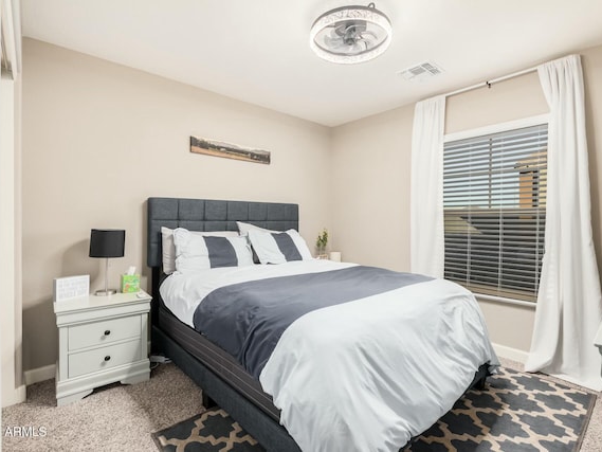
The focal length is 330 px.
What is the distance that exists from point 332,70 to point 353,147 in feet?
5.08

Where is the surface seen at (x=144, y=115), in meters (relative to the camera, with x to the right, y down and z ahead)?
(-1.46, -1.03, 3.10)

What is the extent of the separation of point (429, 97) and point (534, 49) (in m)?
1.09

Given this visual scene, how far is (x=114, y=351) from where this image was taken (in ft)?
7.98

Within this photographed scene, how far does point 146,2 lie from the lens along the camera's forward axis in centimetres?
214

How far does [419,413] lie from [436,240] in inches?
91.2

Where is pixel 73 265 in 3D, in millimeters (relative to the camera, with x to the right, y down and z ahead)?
(-1866, 321, 2734)

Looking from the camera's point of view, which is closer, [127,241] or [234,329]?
[234,329]

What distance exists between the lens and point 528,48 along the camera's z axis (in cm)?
255

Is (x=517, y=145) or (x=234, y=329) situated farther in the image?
(x=517, y=145)

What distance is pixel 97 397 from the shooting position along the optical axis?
232 centimetres

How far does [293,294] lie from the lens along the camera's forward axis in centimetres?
199

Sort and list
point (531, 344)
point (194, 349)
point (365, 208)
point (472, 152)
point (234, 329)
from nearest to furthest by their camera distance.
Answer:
1. point (234, 329)
2. point (194, 349)
3. point (531, 344)
4. point (472, 152)
5. point (365, 208)

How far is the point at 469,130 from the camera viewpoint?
3278 millimetres

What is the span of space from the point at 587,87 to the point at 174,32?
3279mm

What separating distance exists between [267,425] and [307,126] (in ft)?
12.3

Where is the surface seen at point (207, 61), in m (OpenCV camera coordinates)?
(-0.82, -1.44, 2.89)

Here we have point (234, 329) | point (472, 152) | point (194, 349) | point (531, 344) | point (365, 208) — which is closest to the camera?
point (234, 329)

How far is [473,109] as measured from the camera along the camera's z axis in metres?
3.25

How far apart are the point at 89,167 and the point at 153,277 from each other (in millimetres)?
1093

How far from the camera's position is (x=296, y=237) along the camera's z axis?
369 centimetres

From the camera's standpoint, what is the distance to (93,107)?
283cm
